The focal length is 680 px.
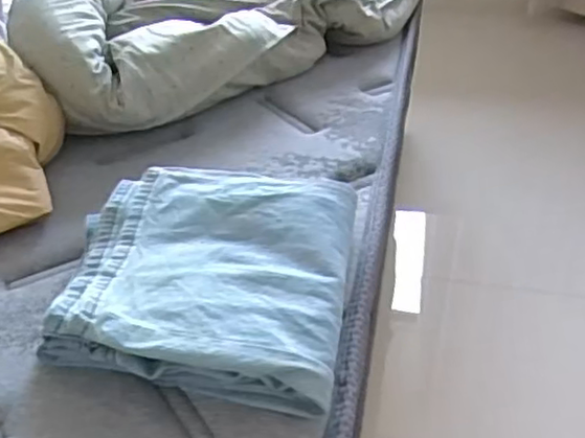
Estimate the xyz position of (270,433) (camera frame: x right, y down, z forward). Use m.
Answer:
(-0.018, 0.164, 0.529)

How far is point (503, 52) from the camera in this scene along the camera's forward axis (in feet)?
8.124

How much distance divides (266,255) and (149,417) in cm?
17.5

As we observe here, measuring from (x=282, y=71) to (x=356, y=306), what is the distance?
1.413 feet

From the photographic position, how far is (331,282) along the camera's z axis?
0.600 metres

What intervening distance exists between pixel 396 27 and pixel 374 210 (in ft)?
1.470

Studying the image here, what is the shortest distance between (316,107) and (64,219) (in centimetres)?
37.7

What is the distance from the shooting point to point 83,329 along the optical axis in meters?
0.507

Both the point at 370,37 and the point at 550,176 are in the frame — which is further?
the point at 550,176

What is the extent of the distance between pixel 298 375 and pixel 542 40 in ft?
6.971

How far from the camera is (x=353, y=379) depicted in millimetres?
578

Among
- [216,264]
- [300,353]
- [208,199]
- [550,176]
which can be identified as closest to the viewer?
[300,353]

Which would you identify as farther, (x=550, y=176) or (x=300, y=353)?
(x=550, y=176)

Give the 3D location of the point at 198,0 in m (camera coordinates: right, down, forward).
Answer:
(-0.145, -0.336, 1.027)

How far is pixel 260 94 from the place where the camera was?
0.977 metres

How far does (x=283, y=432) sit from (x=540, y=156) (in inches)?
82.71

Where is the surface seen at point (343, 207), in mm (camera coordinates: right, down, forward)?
(49, -12, 675)

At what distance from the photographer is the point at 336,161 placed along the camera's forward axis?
817 mm

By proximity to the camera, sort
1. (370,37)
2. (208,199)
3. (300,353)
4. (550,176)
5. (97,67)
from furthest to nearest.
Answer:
1. (550,176)
2. (370,37)
3. (97,67)
4. (208,199)
5. (300,353)

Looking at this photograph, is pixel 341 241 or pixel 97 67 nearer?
pixel 341 241

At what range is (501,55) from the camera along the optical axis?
2488 millimetres

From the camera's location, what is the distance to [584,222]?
7.446ft

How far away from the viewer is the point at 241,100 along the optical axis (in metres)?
0.958
